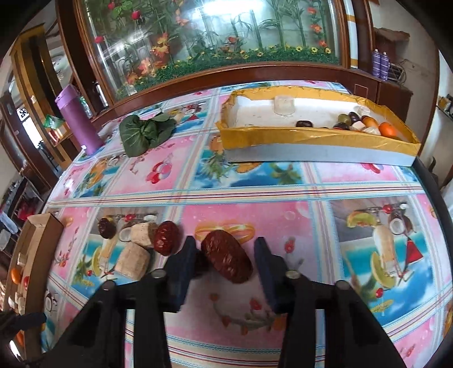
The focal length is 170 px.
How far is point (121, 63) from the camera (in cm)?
88.2
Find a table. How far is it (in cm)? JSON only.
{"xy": [283, 183], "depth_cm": 17.5}
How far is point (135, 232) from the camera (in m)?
0.14
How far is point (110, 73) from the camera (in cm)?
92.7
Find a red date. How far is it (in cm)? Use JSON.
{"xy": [226, 260], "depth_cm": 11.7}
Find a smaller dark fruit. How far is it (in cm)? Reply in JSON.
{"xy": [202, 262], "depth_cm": 13.3}
